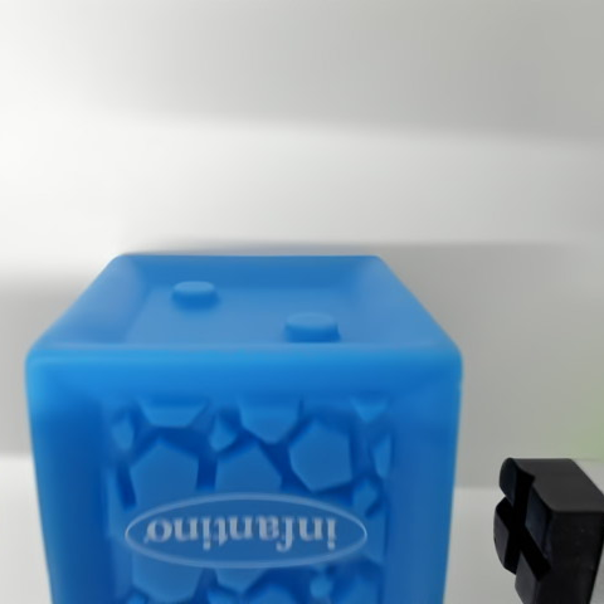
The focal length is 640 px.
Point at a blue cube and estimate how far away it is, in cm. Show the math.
Location: (244, 418)
Edges: (32, 429), (457, 429)
Apparent size = 457 − 32 = 425 px
Actual size ≈ 5.3 cm
Depth = focal length × actual size / apparent size = 640 × 5.3 / 425 = 8.0 cm
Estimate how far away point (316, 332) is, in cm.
8.8
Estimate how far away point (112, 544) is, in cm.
8.5
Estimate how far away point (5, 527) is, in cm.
14.5
